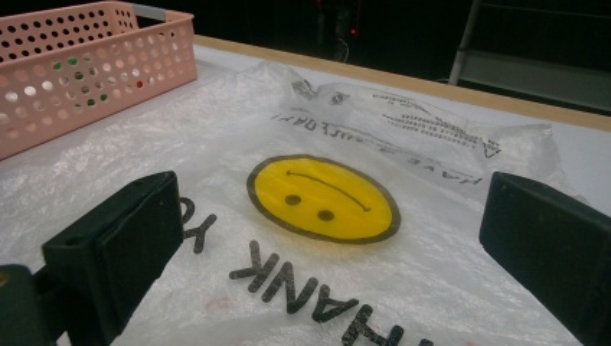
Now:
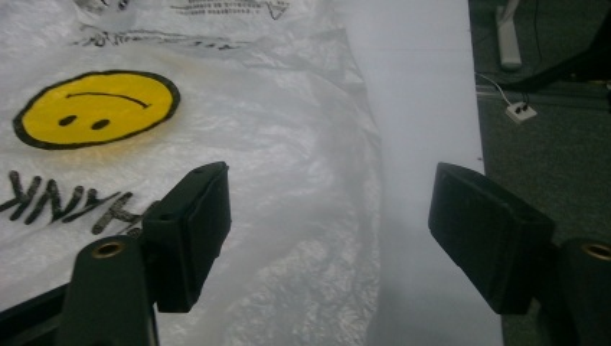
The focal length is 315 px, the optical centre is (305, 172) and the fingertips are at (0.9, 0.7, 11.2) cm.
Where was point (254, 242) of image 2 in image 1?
out of view
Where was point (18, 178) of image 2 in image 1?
[258, 248]
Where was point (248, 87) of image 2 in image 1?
[472, 224]
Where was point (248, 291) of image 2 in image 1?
out of view
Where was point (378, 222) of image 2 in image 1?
out of view
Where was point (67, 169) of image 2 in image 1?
[298, 253]
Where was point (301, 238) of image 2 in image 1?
out of view
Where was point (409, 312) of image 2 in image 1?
out of view
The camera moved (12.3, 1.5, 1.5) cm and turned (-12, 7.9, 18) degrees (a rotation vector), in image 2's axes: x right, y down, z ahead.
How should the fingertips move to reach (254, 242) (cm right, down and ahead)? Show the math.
Same point in image 1: out of view, so can't triangulate
Depth by eye ≈ 14.3 cm
Right of the camera = (x − centre x) × depth ÷ focal length = (254 − 305) × 14.3 ÷ 315 = -2.3 cm
Down from the camera = (y − centre y) × depth ÷ focal length = (242 − 172) × 14.3 ÷ 315 = 3.2 cm
From the fingertips = (right, down, depth) − fingertips = (-2.3, 3.2, 14.3) − (0.9, 0.7, 11.2) = (-3.2, 2.5, 3.1) cm
Would closing now pinch that exact spot? no
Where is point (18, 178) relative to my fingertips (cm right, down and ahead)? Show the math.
Same point in image 1: (258, 248)
Lens distortion: small
Corrected for the turn = (258, 248) rotated by (12, -7.9, -18) degrees = (231, 200)
Disparity in x = 231 − 18 = 213 px
Pixels from centre = 231 − 305 = -74 px
Depth = (focal length × move right − pixels from centre × move ahead) ÷ disparity = (315 × 12.3 − (-74) × 1.5) ÷ 213 = (3874.5 − (-111)) ÷ 213 = 3985.5 ÷ 213 = 18.7 cm
Right of the camera ≈ -17.2 cm
Down from the camera ≈ 0.3 cm
From the fingertips = (right, down, depth) − fingertips = (-17.2, 0.3, 18.7) − (0.9, 0.7, 11.2) = (-18.1, -0.4, 7.5) cm
Would closing now pinch that exact spot? no
